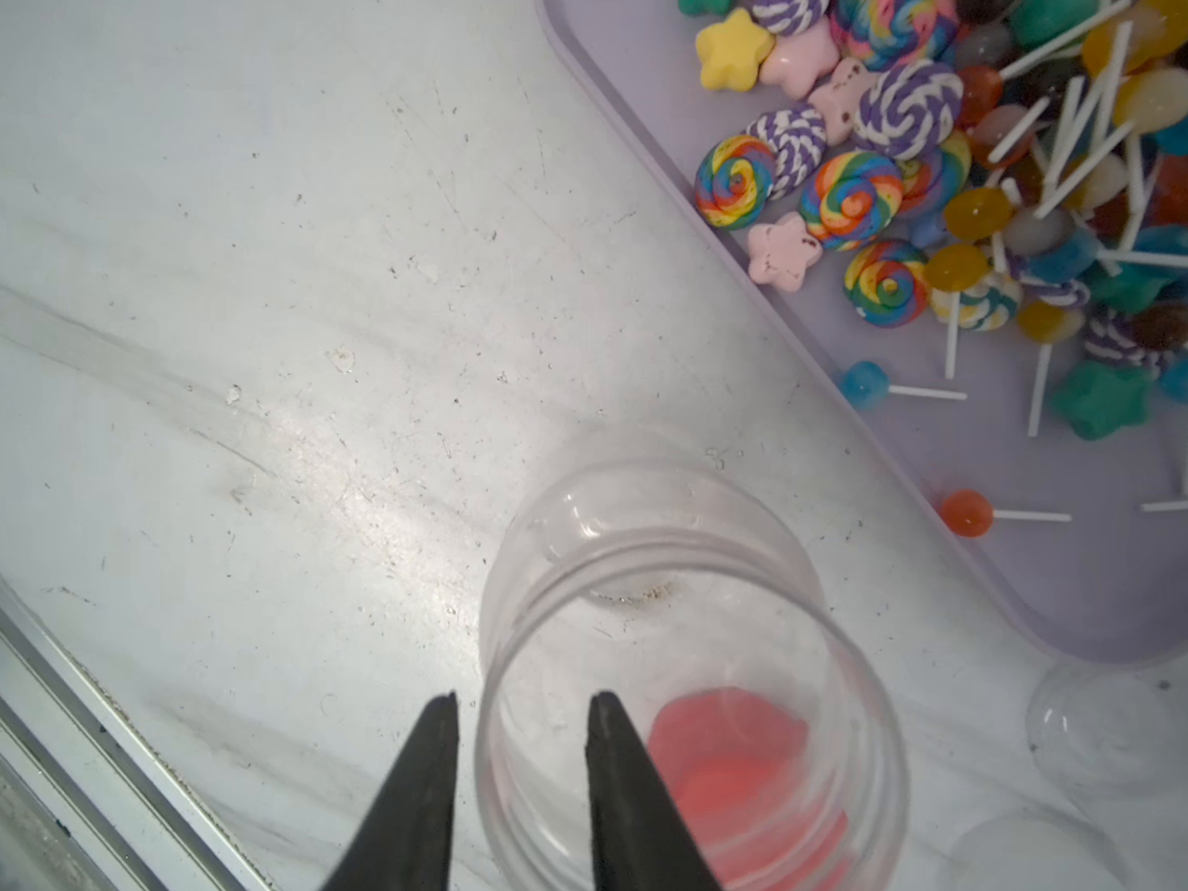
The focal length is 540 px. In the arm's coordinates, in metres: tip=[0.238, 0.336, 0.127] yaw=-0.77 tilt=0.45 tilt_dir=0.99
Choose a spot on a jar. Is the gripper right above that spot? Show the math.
Jar: at (672, 520)
Spot straight below the gripper: (551, 551)
Offset right in the image ≈ 0.045 m
Offset up in the image ≈ 0.012 m
Image right, in the arm's axes = (cos(yaw), sin(yaw)) = (cos(-0.77), sin(-0.77)) = (0.718, -0.696)
Image up, in the arm's axes = (-sin(yaw), cos(yaw)) = (0.696, 0.718)
Move = offset right × image right + offset up × image up = 0.045 × (0.718, -0.696) + 0.012 × (0.696, 0.718) = (0.041, -0.023) m
New position = tip + move = (0.238, 0.336) + (0.041, -0.023) = (0.279, 0.313) m
Distance to move = √(0.041² + (-0.023)²) = 0.047 m
Lined up (within 0.02 m)? 0.047 ≥ 0.02, so no
